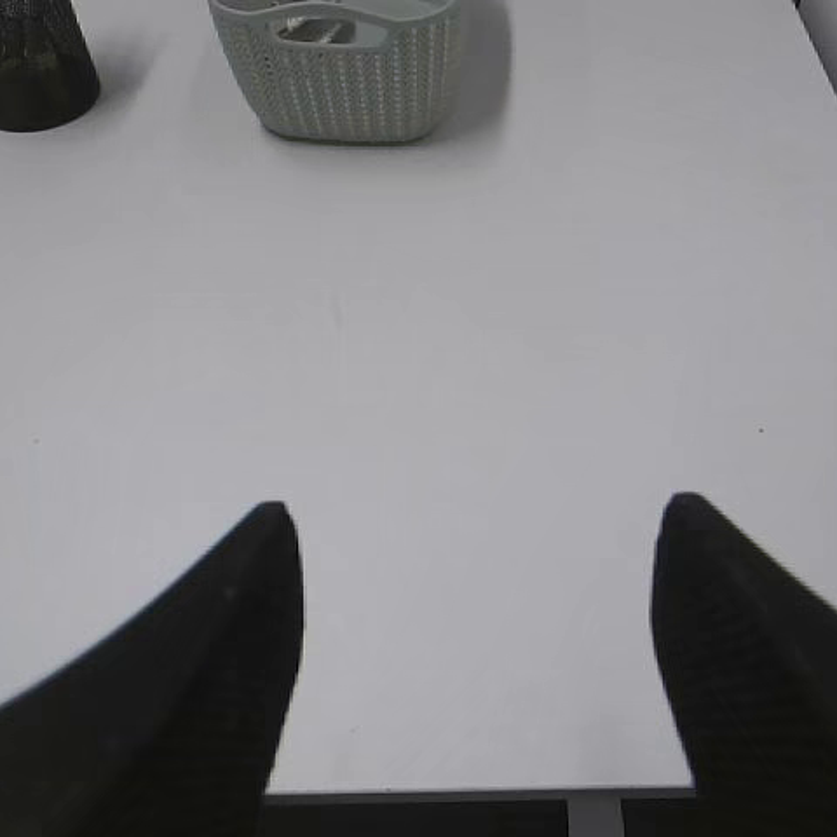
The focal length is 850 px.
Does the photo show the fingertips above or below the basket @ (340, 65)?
below
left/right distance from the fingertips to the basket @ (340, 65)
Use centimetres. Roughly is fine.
left by 7 centimetres
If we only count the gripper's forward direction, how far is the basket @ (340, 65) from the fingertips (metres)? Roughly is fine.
roughly 0.41 metres
